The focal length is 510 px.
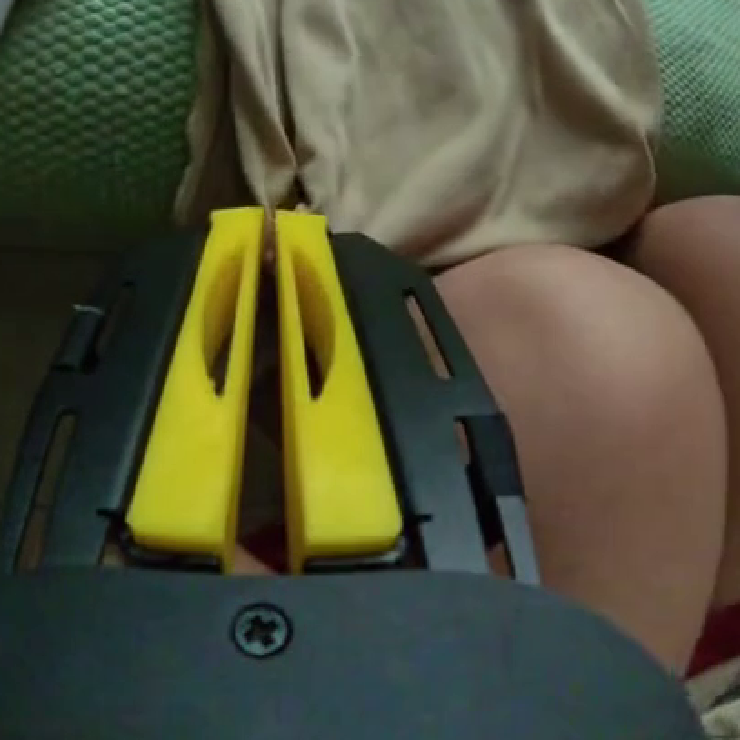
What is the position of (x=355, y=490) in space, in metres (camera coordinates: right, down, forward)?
(-0.002, 0.018, 0.076)

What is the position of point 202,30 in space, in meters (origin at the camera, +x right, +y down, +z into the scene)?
(-0.067, -0.141, 0.173)

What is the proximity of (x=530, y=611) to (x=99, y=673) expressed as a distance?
50 mm

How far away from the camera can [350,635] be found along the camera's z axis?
5.6cm

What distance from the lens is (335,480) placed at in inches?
3.00

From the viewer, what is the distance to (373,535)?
0.072 metres

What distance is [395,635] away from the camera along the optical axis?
0.187ft

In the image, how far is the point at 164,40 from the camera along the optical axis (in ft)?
0.550

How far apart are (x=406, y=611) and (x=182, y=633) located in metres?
0.025

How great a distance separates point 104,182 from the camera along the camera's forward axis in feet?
0.616

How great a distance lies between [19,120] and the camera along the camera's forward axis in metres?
0.157

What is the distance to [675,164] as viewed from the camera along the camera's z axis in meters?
0.301

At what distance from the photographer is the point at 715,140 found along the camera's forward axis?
31.1cm

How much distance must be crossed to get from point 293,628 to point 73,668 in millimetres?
25

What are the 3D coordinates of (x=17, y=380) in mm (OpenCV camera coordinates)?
(-404, 32, 507)

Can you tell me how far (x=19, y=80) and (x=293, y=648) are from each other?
0.215m
